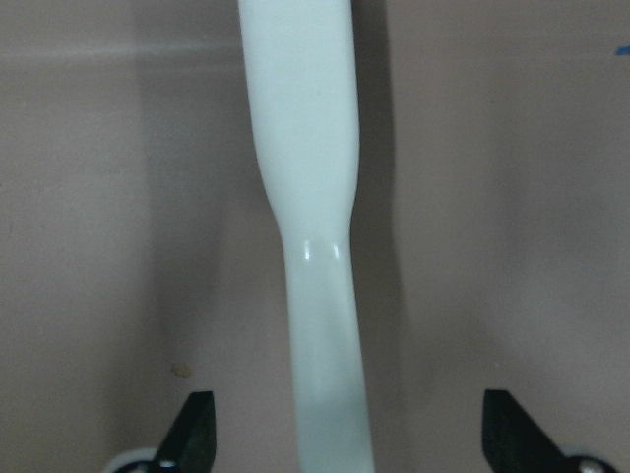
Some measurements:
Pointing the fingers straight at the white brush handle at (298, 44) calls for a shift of 19 millimeters to the left and 124 millimeters up.
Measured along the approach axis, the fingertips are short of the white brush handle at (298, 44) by 12 millimeters.
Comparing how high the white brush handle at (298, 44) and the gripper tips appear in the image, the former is higher.
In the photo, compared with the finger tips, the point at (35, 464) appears lower.
